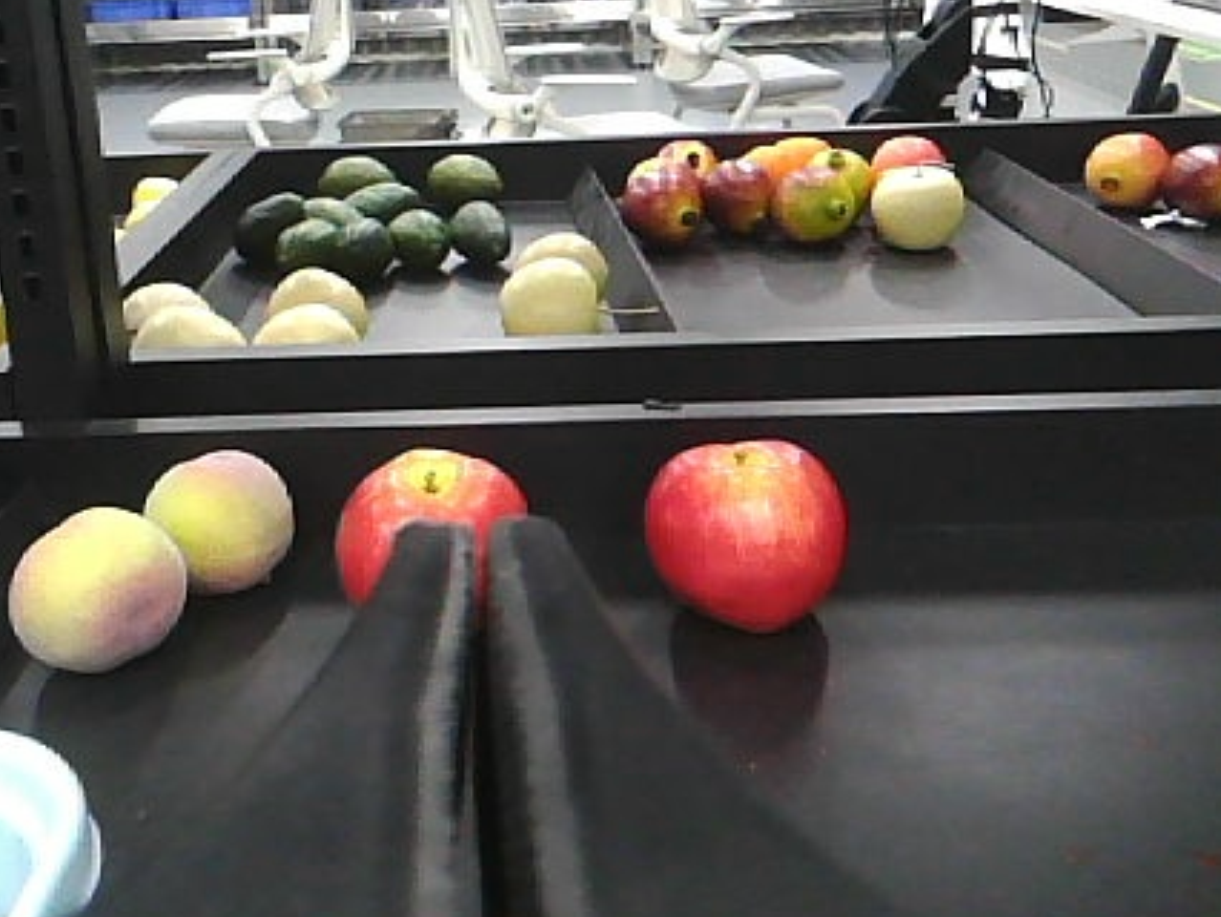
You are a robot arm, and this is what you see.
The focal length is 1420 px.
**Would a 4 centimetres slot accommodate the apple @ (746, 517) widthwise?**
Nope.

**Checking: how far is the apple @ (746, 517) from my camera right now in cm? Don't use digits.**
Sixty-seven centimetres.

